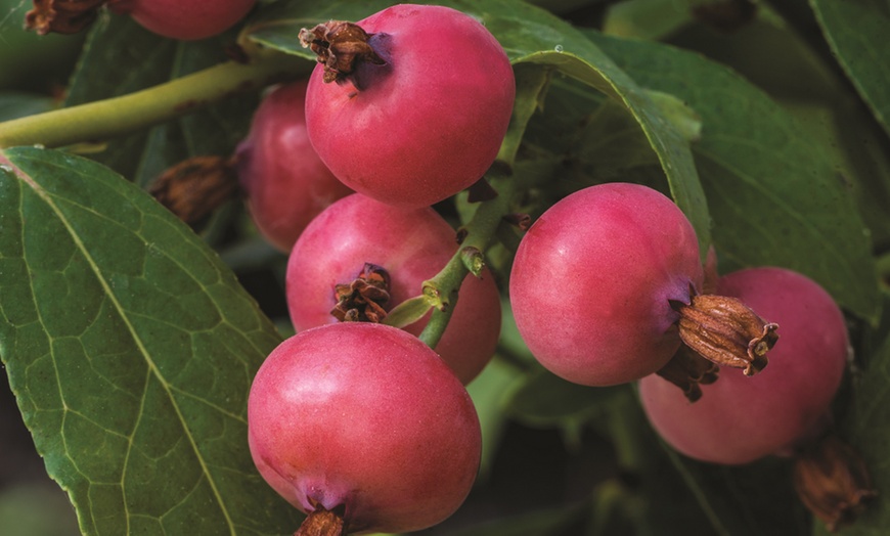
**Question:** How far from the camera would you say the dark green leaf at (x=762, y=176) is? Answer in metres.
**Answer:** ~0.119 m

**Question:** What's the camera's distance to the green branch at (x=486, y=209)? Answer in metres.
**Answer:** ~0.098 m

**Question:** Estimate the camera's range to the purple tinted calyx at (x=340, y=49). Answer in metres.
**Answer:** ~0.088 m

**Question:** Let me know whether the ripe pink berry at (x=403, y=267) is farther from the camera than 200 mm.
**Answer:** no

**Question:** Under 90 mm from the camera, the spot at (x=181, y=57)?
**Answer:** no

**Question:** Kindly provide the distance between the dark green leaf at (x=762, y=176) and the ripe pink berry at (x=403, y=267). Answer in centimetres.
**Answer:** ~3.5 cm

